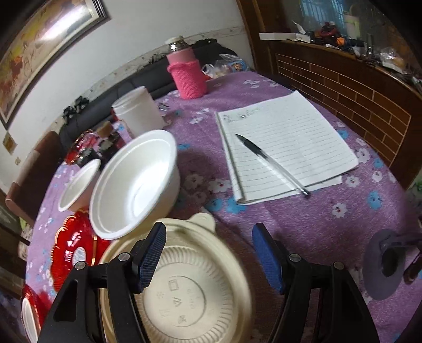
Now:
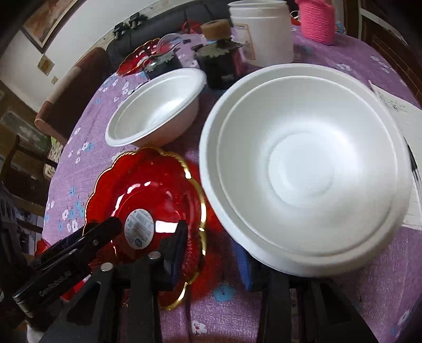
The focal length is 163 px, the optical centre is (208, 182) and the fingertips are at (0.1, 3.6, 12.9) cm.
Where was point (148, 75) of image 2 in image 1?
[79, 165]
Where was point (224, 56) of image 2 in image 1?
[111, 147]
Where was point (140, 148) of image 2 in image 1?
[75, 212]
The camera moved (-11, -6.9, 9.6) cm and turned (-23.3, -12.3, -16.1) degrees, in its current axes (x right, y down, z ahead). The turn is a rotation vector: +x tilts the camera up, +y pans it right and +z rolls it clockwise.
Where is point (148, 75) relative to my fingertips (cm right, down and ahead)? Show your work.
Same point in image 1: (79, 165)
Lens distortion: too large to triangulate
Estimated depth ≈ 19.7 cm
Right of the camera ≈ -9.1 cm
Down from the camera ≈ -16.5 cm
Offset = (right, down, depth) − fingertips = (-9.1, -16.5, 19.7) − (0.1, 3.6, 12.9) = (-9.2, -20.1, 6.8) cm
Between the fingers? no
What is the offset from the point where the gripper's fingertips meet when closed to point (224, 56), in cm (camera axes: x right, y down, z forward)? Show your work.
Same point in image 1: (111, 147)
Lens distortion: too large to triangulate
Estimated depth ≈ 14.4 cm
Right of the camera ≈ 1.8 cm
Down from the camera ≈ -14.4 cm
Offset = (right, down, depth) − fingertips = (1.8, -14.4, 14.4) − (0.1, 3.6, 12.9) = (1.7, -18.0, 1.5) cm
Between the fingers? no
